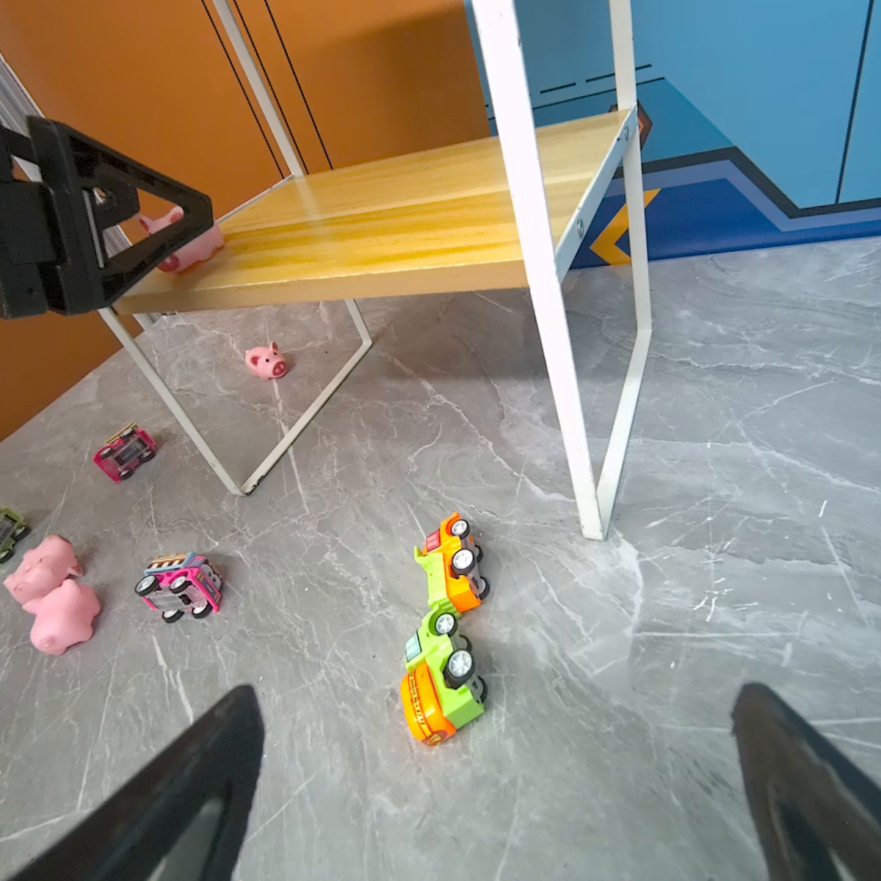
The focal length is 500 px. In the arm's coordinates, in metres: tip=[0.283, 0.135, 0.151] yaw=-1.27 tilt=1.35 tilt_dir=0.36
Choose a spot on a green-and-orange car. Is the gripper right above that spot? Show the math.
Green-and-orange car: pixel (443, 689)
Spot straight below the gripper: (589, 879)
Gap right in the picture ≈ -0.053 m
Gap up in the picture ≈ 0.060 m
Picture right, in the arm's axes = (cos(yaw), sin(yaw)) = (cos(-1.27), sin(-1.27)) = (0.296, -0.955)
Picture up, in the arm's axes = (-sin(yaw), cos(yaw)) = (0.955, 0.296)
Move = gap right · picture right + gap up · picture up = -0.053 · (0.296, -0.955) + 0.060 · (0.955, 0.296) = (0.042, 0.068) m
Goal = tip + move = (0.283, 0.135) + (0.042, 0.068) = (0.325, 0.203) m
Distance to move = √(0.042² + 0.068²) = 0.080 m
Lined up (within 0.02 m)? 0.080 ≥ 0.02, so no
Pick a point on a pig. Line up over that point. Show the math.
Pig: pixel (66, 610)
Spot straight below the gripper: (589, 879)
Gap right in the picture ≈ -0.315 m
Gap up in the picture ≈ 0.139 m
Picture right, in the arm's axes = (cos(yaw), sin(yaw)) = (cos(-1.27), sin(-1.27)) = (0.296, -0.955)
Picture up, in the arm's axes = (-sin(yaw), cos(yaw)) = (0.955, 0.296)
Move = gap right · picture right + gap up · picture up = -0.315 · (0.296, -0.955) + 0.139 · (0.955, 0.296) = (0.040, 0.342) m
Goal = tip + move = (0.283, 0.135) + (0.040, 0.342) = (0.323, 0.477) m
Distance to move = √(0.040² + 0.342²) = 0.344 m
Already lined up (within 0.02 m)? 0.344 ≥ 0.02, so no
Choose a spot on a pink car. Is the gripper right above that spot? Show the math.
Pink car: pixel (178, 585)
Spot straight below the gripper: (589, 879)
Gap right in the picture ≈ -0.225 m
Gap up in the picture ≈ 0.136 m
Picture right, in the arm's axes = (cos(yaw), sin(yaw)) = (cos(-1.27), sin(-1.27)) = (0.296, -0.955)
Picture up, in the arm's axes = (-sin(yaw), cos(yaw)) = (0.955, 0.296)
Move = gap right · picture right + gap up · picture up = -0.225 · (0.296, -0.955) + 0.136 · (0.955, 0.296) = (0.063, 0.255) m
Goal = tip + move = (0.283, 0.135) + (0.063, 0.255) = (0.346, 0.390) m
Distance to move = √(0.063² + 0.255²) = 0.263 m
Lined up (within 0.02 m)? 0.263 ≥ 0.02, so no
